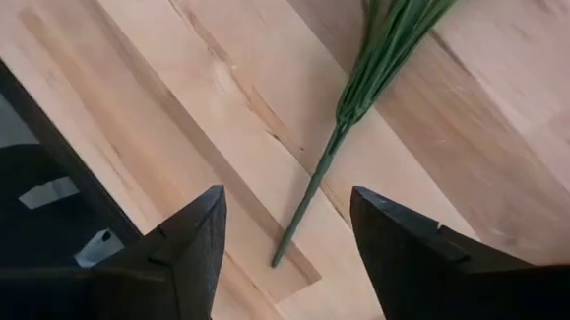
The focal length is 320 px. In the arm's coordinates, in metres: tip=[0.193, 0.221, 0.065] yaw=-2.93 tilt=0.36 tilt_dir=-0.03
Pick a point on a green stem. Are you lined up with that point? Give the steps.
Green stem: pixel (341, 129)
Going straight down, the gripper lands at: (327, 144)
Gap right in the image ~ 0.007 m
Gap up in the image ~ 0.010 m
Image right, in the arm's axes = (cos(yaw), sin(yaw)) = (cos(-2.93), sin(-2.93)) = (-0.978, -0.210)
Image up, in the arm's axes = (-sin(yaw), cos(yaw)) = (0.210, -0.978)
Move = gap right * image right + gap up * image up = 0.007 * (-0.978, -0.210) + 0.010 * (0.210, -0.978) = (-0.005, -0.011) m
New position = tip + move = (0.193, 0.221) + (-0.005, -0.011) = (0.188, 0.210) m
Length of the move = sqrt((-0.005)**2 + (-0.011)**2) = 0.012 m
Lined up (within 0.02 m)? 0.012 < 0.02, so yes
